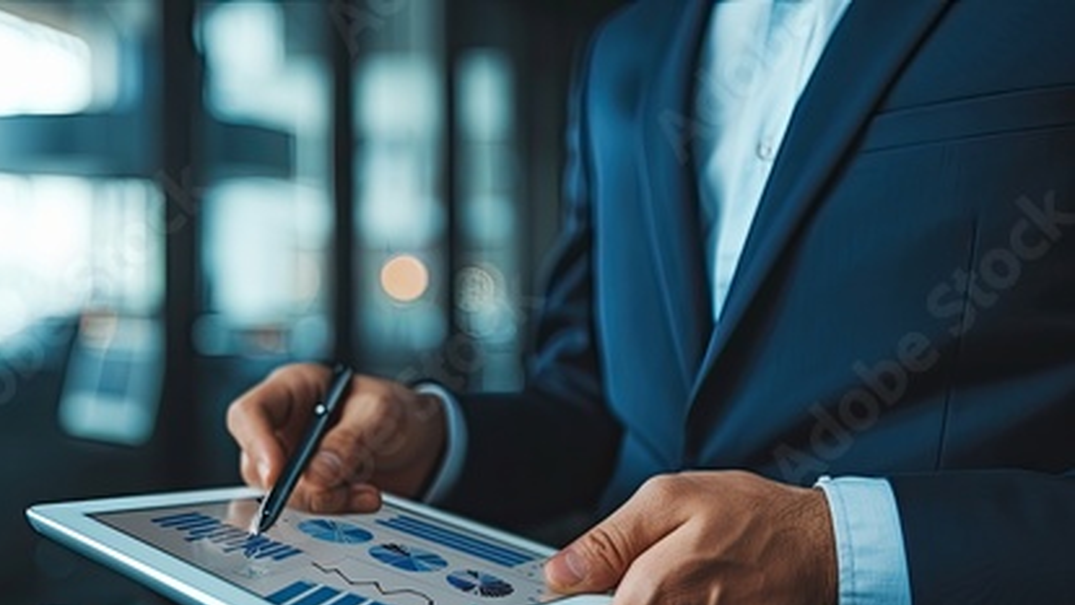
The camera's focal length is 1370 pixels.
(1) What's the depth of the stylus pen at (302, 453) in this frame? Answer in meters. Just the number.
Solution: 0.812
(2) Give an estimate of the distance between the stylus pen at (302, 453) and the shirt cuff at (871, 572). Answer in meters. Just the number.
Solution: 0.328
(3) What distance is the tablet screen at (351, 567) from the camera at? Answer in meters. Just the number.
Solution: 0.694
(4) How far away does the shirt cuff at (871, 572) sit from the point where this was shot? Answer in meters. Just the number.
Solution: 0.657
